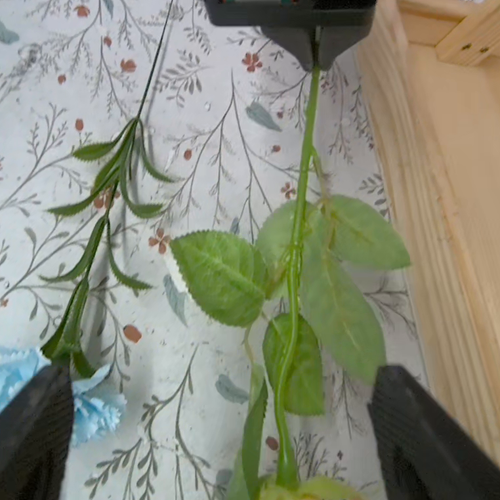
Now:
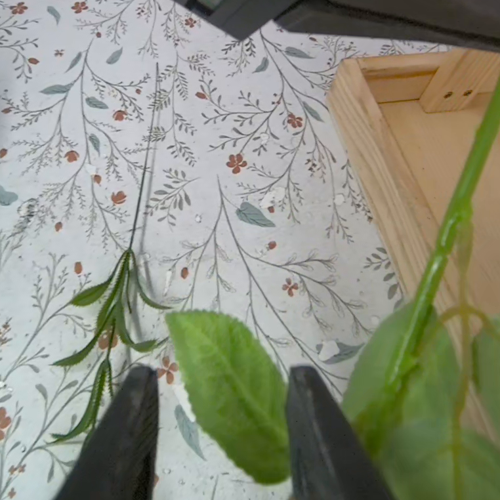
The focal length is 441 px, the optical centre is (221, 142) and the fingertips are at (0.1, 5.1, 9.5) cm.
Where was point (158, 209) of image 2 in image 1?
[168, 87]
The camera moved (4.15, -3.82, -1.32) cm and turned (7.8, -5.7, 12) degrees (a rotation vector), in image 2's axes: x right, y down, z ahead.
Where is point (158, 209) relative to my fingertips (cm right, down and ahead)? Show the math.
Match in image 1: (168, 87)
Lens distortion: small, but non-square pixels can throw off triangulation
Estimated depth ≈ 35.9 cm
Right of the camera ≈ -5.1 cm
Down from the camera ≈ 5.1 cm
From the fingertips = (right, down, depth) - fingertips = (-5.1, 5.1, 35.9) - (0.1, 5.1, 9.5) = (-5.2, 0.0, 26.4) cm
Would the fingertips close on that exact spot? no
